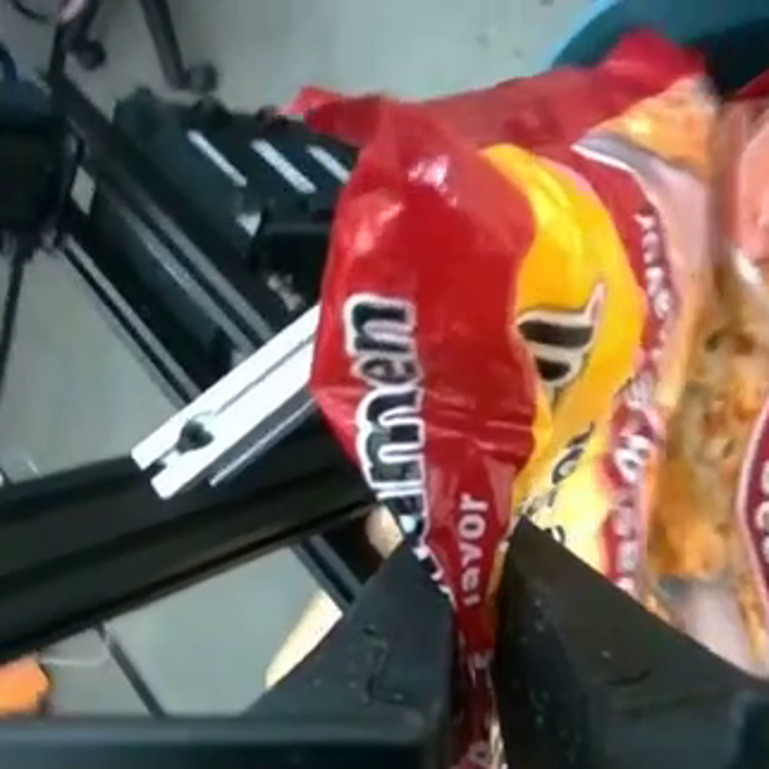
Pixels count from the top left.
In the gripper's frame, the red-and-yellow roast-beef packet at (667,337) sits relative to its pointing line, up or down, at 2.5 cm up.
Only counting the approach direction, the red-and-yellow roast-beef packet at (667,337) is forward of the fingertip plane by 3.0 cm.
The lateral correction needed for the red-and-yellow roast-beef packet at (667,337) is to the right.
